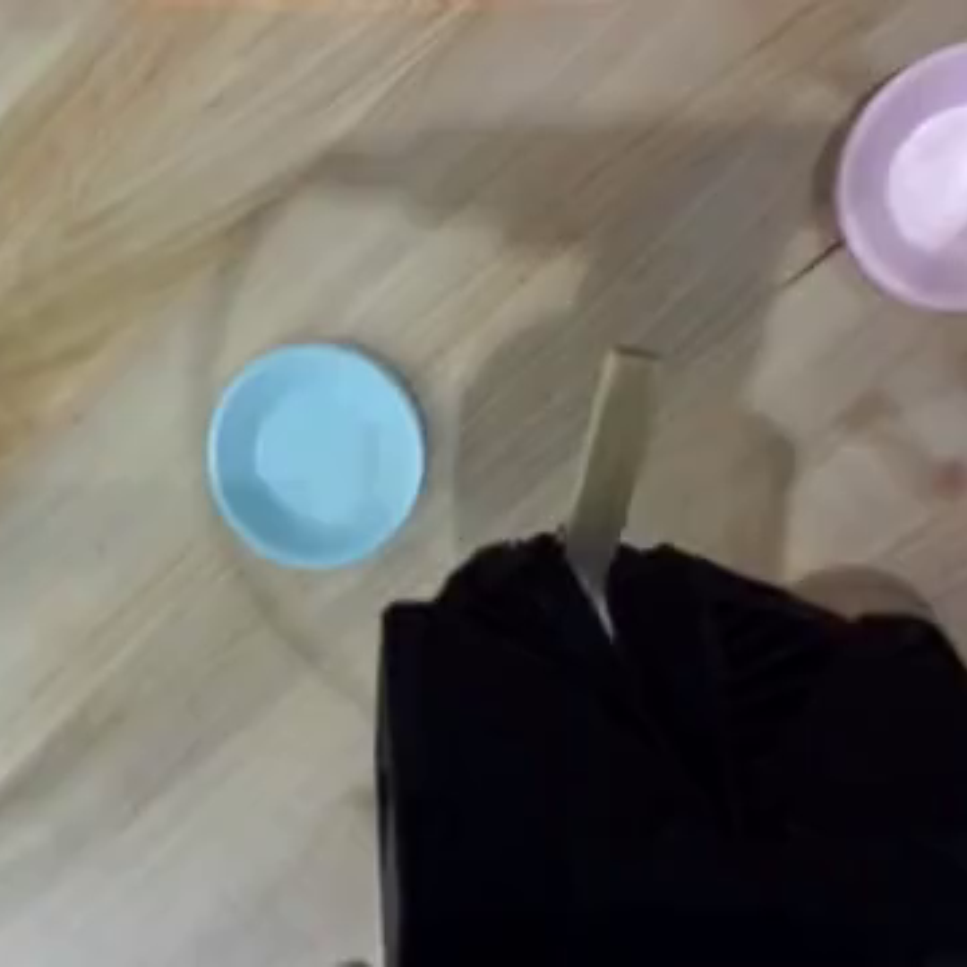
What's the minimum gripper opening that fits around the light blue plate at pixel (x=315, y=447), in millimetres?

79 millimetres wide.

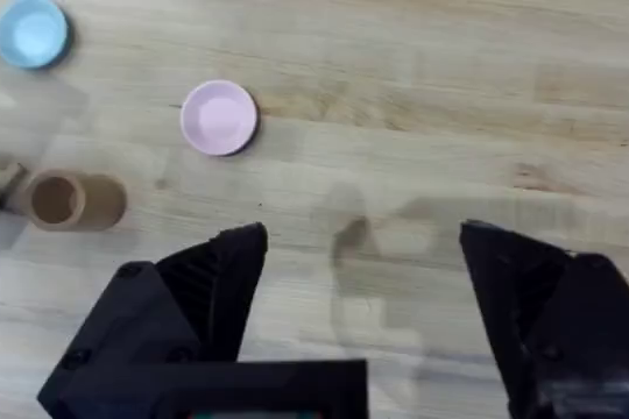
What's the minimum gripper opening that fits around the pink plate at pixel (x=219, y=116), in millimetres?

80 millimetres wide.

